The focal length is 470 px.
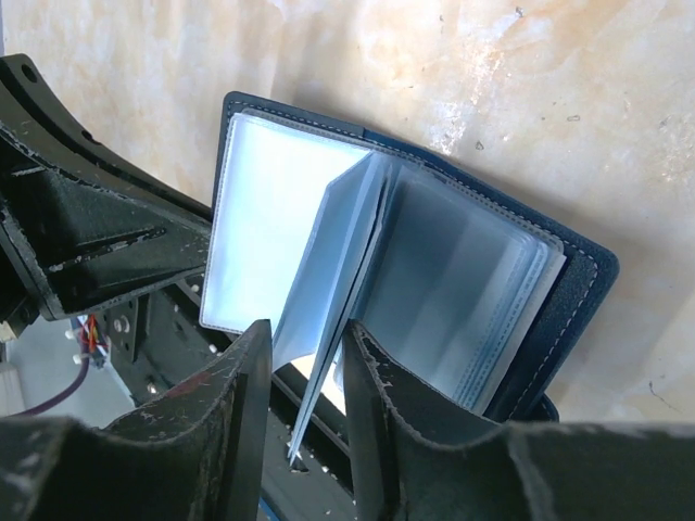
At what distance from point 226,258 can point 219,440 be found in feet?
0.442

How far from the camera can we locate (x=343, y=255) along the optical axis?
0.524ft

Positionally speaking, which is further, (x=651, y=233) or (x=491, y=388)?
(x=491, y=388)

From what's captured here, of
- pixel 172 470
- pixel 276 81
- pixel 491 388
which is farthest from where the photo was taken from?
pixel 276 81

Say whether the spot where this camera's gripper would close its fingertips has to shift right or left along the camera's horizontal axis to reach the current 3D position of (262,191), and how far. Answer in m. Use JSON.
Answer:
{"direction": "left", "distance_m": 0.021}

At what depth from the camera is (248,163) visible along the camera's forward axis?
18.2 centimetres

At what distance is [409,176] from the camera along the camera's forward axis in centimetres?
17.2

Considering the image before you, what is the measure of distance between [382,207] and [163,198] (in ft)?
0.305

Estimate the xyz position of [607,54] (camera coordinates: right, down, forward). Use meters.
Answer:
(0.068, -0.054, 0.128)

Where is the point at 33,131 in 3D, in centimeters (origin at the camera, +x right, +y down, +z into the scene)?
(-11.5, -4.7, 16.3)

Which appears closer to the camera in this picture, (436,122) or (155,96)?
(436,122)

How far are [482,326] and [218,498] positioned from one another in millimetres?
114

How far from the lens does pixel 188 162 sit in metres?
0.269

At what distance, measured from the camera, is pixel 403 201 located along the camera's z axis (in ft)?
0.580

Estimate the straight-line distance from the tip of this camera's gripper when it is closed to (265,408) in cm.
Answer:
3.0

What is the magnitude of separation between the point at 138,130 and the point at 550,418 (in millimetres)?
289

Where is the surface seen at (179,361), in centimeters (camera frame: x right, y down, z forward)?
(-11.6, 7.0, 31.6)

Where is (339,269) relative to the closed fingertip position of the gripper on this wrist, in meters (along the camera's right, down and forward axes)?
(0.010, -0.018, 0.013)

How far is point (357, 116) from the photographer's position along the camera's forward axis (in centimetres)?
18.5

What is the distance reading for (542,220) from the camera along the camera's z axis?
0.143m

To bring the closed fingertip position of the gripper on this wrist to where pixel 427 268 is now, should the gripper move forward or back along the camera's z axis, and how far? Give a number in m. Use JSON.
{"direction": "forward", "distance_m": 0.027}

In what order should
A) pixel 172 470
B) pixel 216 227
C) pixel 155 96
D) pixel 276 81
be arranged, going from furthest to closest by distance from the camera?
pixel 155 96 > pixel 276 81 > pixel 216 227 > pixel 172 470

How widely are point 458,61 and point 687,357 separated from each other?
10.8cm

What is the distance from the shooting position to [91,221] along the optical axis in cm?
17.6

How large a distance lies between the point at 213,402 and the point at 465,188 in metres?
0.110

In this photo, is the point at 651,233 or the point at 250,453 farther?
the point at 651,233

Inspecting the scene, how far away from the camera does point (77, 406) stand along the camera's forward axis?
48.5 centimetres
